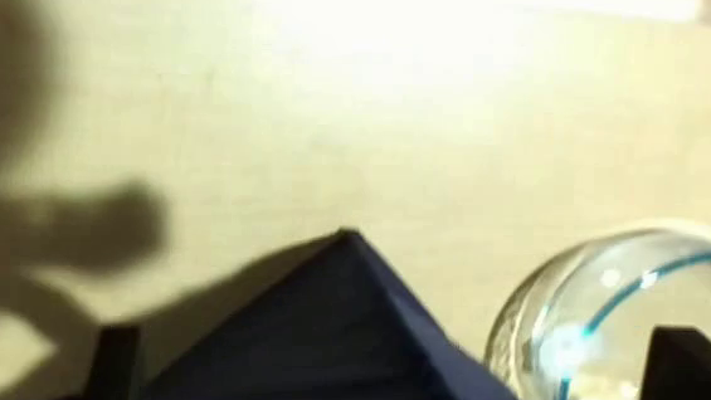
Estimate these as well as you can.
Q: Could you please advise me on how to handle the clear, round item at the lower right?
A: Please grip it gently by its edge and keep it steady, as it may be fragile.
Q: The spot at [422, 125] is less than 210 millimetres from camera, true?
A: no
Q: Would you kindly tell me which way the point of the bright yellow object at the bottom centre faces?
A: It points upwards, but it's dark navy, not yellow.
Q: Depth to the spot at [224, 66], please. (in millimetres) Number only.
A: 479
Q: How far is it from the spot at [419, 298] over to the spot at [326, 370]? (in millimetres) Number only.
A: 184
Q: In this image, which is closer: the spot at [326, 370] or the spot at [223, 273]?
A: spot at [326, 370]
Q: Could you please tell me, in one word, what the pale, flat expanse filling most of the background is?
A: Tabletop.
